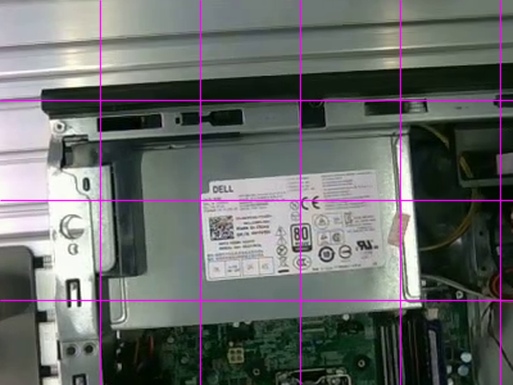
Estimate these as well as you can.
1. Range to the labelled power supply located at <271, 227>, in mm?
220 mm
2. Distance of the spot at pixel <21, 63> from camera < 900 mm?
Yes
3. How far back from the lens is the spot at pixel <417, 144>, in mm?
389 mm
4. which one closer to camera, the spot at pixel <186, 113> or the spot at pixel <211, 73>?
The spot at pixel <186, 113>
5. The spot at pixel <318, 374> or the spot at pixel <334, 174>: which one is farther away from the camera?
The spot at pixel <318, 374>
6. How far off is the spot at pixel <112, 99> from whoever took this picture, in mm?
207 mm
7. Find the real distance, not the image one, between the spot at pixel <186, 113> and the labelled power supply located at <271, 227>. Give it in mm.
60 mm
